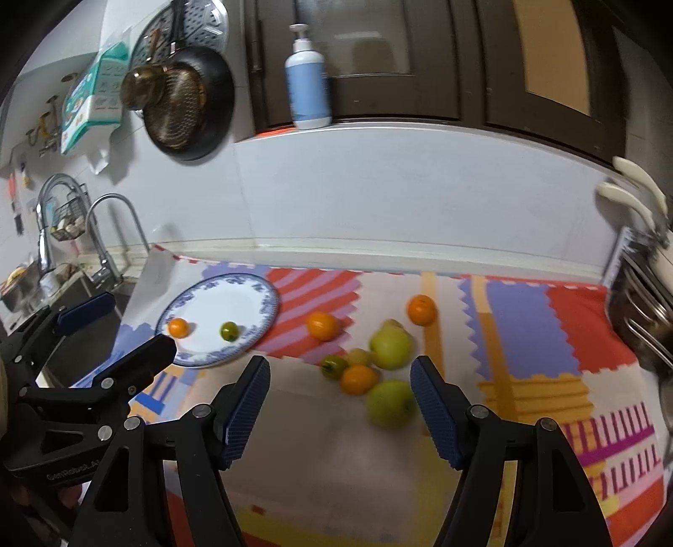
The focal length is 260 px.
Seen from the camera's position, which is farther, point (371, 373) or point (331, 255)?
point (331, 255)

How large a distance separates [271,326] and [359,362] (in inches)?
5.80

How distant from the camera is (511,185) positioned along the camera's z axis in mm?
303

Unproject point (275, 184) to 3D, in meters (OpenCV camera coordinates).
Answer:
(-0.106, -0.172, 0.394)

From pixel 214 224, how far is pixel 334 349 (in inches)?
13.92

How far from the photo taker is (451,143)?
294 millimetres

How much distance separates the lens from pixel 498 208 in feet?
1.087

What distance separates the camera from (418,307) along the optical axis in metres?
0.329

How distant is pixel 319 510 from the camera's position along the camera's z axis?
16.6 cm

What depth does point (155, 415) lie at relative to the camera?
238 mm

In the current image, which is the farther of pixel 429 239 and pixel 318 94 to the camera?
pixel 429 239

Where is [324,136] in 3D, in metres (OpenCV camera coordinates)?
(-0.022, -0.222, 0.328)

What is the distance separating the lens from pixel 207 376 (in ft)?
0.951

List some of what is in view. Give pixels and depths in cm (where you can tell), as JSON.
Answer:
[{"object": "dark green fruit", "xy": [335, 366], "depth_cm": 27.4}, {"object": "orange", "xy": [359, 379], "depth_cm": 25.4}, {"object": "foam puzzle mat", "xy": [568, 320]}, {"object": "large green pear-like fruit", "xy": [391, 347], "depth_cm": 26.8}, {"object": "blue-rimmed plate", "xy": [253, 290], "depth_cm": 42.0}, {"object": "pump bottle", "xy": [307, 80], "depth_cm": 28.3}]

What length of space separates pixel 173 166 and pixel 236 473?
0.529 m

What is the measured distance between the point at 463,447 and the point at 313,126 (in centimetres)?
40.9

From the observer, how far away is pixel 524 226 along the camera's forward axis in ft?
1.093
